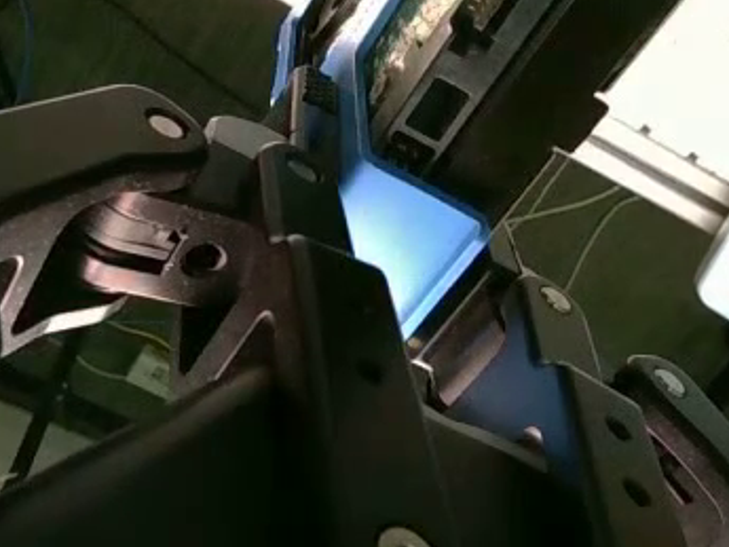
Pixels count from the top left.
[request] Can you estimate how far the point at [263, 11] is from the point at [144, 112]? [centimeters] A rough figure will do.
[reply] 128 centimeters
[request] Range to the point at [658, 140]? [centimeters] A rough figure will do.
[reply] 55 centimeters
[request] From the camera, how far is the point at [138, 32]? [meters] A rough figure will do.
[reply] 1.33 meters
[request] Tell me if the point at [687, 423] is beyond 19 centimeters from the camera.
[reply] no
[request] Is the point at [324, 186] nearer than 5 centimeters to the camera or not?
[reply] no
